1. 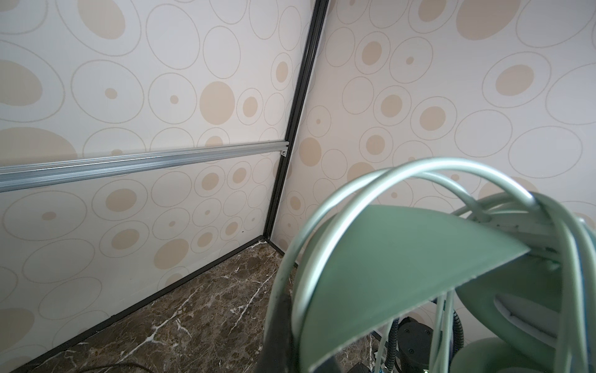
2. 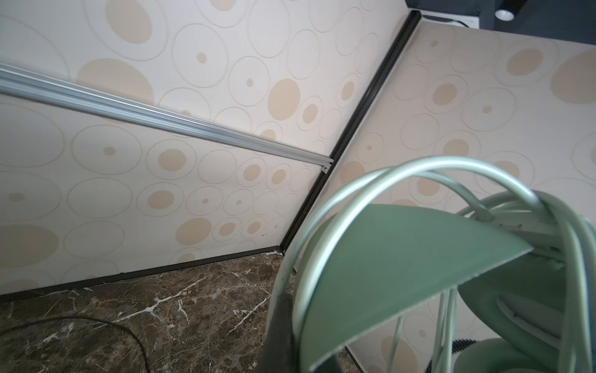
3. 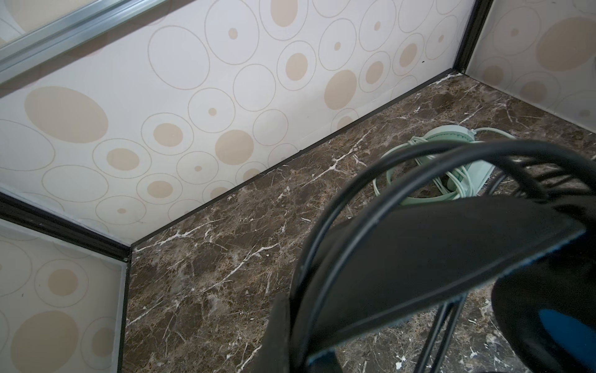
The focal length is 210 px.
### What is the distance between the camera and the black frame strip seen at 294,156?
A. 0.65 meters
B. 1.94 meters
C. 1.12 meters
A

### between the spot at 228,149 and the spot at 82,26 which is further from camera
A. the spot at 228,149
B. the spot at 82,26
A

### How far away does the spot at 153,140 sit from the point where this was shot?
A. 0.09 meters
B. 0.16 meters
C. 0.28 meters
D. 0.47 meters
D

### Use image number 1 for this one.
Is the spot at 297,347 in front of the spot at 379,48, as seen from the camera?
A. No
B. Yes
B

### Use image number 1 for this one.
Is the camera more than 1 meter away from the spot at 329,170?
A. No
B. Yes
A

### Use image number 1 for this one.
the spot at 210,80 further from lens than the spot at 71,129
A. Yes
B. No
A

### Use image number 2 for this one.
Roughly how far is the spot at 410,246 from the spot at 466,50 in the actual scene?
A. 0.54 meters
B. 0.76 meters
B

